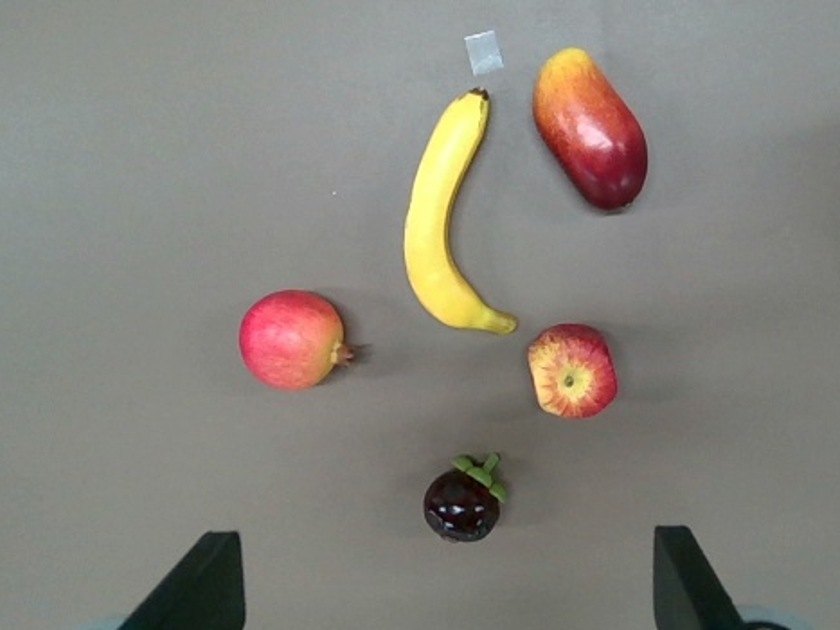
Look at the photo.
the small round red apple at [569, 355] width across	6.1 centimeters
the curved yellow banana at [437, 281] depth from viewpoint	53.7 centimeters
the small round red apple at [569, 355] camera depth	51.2 centimeters
